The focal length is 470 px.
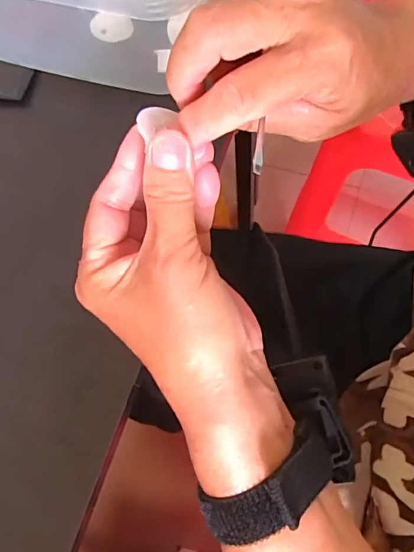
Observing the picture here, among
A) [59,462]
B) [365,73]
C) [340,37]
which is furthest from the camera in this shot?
[59,462]

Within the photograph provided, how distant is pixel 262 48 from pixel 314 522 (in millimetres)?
202

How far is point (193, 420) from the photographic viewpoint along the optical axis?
197 millimetres

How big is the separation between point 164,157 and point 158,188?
13 mm

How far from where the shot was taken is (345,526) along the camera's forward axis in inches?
8.51

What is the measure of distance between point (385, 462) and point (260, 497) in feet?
0.42

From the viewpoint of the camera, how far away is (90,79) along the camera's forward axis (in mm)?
352

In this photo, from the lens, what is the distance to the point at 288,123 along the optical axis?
0.22m

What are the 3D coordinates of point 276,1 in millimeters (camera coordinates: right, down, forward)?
(28, -107, 180)

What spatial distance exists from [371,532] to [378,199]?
2.105 feet

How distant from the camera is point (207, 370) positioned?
19.3cm

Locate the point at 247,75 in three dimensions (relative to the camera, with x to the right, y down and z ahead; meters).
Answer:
(0.017, -0.080, 0.185)

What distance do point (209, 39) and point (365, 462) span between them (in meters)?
0.33

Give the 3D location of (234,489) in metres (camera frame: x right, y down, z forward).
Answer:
(0.012, 0.088, 0.196)

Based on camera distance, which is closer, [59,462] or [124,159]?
[124,159]

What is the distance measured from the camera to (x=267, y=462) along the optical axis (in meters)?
0.20

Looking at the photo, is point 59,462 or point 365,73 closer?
point 365,73

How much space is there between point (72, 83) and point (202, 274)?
0.24m

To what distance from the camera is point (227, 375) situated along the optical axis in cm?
19.5

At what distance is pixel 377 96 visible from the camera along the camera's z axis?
0.22 m

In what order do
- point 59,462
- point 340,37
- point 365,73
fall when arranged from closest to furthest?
1. point 340,37
2. point 365,73
3. point 59,462

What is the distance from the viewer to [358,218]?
883 millimetres
